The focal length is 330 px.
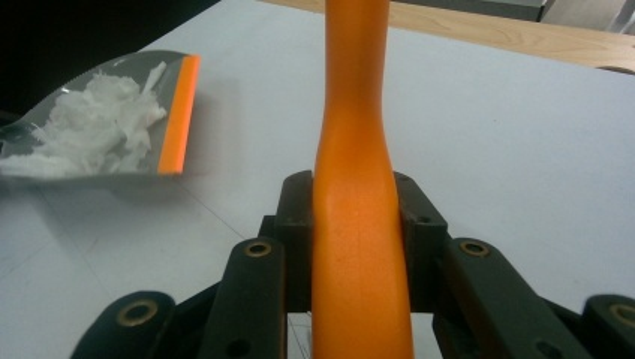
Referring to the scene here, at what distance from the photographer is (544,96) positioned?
27.2cm

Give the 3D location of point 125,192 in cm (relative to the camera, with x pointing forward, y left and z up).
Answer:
(29.6, 17.5, -1.2)

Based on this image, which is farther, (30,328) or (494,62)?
(494,62)

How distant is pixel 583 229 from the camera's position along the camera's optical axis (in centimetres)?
19.7

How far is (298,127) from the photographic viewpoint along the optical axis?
1.003 ft

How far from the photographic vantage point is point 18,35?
1.255 feet

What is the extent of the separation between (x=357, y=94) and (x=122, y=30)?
0.507 metres

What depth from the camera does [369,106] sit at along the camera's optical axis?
0.099 metres

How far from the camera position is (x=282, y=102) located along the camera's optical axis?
0.336 metres

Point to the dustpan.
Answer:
(113, 112)

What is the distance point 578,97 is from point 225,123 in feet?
1.032

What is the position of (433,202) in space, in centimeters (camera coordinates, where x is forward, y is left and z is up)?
(22.9, -8.2, -1.7)

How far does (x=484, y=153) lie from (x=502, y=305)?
8.69 inches

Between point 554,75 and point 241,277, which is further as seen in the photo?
point 554,75

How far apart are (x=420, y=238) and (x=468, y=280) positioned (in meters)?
0.016

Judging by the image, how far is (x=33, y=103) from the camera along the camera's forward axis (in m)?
0.422

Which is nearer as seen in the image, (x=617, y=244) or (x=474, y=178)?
(x=617, y=244)

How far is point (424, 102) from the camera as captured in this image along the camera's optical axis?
0.972 ft
